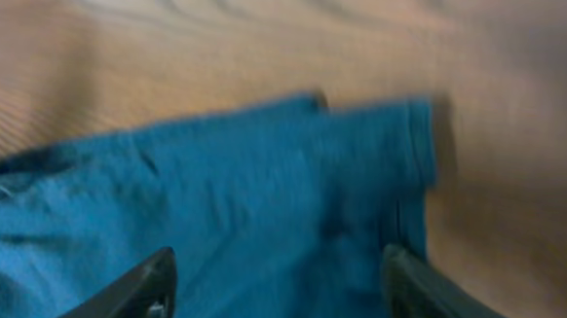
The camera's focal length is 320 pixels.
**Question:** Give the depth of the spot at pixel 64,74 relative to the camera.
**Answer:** It's about 38.7 centimeters away.

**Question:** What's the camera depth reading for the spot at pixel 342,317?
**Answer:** That's 17.5 centimeters.

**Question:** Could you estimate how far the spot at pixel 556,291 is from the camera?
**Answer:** That's 14.2 centimeters.

